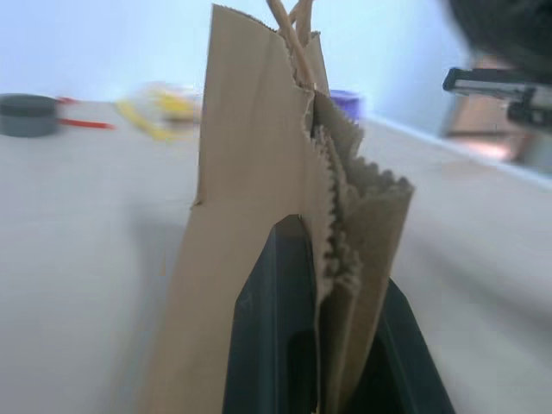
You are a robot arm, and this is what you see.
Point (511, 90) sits one hundred fifty-six millimetres from the camera.
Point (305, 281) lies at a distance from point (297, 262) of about five millimetres.
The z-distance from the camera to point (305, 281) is sixty-six millimetres.
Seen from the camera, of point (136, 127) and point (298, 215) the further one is point (136, 127).
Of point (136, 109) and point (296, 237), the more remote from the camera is point (136, 109).
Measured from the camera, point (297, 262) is sixty-nine millimetres away.
